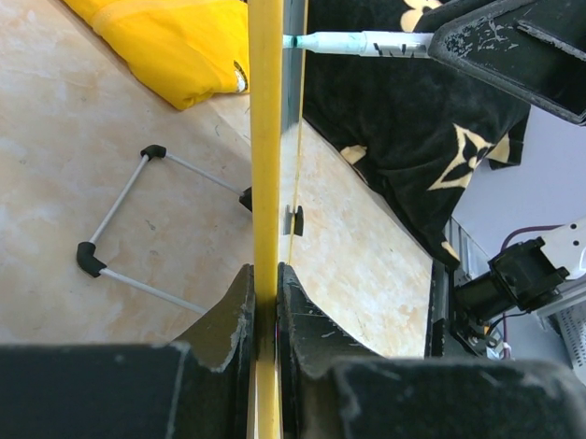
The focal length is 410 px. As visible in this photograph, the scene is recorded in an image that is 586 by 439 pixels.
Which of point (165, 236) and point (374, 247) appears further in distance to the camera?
point (374, 247)

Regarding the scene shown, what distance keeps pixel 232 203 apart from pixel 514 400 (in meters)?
0.38

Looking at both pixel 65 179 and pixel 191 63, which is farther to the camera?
pixel 191 63

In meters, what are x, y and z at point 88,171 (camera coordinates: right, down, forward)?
(-0.160, -0.038, 0.304)

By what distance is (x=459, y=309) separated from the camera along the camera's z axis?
612 mm

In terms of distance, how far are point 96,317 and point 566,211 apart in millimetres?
904

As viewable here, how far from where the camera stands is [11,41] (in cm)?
32.7

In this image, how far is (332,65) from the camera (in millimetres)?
627

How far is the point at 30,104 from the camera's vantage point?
302mm

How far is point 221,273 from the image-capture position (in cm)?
34.1

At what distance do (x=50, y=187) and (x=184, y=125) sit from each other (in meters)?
0.18

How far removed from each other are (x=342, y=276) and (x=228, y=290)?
1.177 feet

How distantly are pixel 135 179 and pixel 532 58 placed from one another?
11.19 inches

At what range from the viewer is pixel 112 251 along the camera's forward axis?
0.917ft

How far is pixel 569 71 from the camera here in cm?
18.7

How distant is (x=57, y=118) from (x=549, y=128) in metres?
0.83

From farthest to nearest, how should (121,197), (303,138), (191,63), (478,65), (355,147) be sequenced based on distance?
(355,147) > (303,138) > (191,63) > (121,197) > (478,65)

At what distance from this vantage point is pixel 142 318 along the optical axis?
265 mm

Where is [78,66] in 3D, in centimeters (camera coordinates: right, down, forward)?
(-20.3, -14.4, 36.7)

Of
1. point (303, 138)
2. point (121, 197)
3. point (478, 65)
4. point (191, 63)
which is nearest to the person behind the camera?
point (478, 65)

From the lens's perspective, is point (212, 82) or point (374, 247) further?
point (374, 247)

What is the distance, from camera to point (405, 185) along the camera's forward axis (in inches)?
26.31

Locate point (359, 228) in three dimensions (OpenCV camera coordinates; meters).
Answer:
(0.091, 0.012, 0.570)
